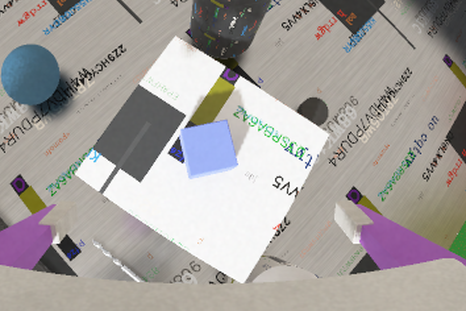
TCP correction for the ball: left 149 mm, then up 47 mm
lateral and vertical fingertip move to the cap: right 104 mm, then up 9 mm
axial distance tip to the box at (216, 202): 108 mm
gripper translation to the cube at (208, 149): right 1 mm, then up 2 mm, then forward 92 mm
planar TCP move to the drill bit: left 78 mm, then down 118 mm
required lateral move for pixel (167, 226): left
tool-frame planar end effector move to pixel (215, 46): right 8 mm, then up 69 mm
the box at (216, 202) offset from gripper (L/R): right 7 mm
